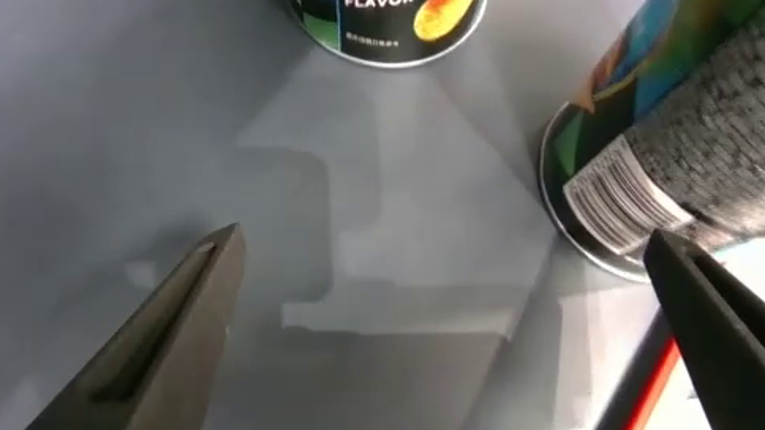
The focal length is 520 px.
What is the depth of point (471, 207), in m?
0.165
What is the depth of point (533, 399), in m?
0.152
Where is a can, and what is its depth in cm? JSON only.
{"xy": [391, 21], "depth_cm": 15.1}
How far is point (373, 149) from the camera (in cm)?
16.7
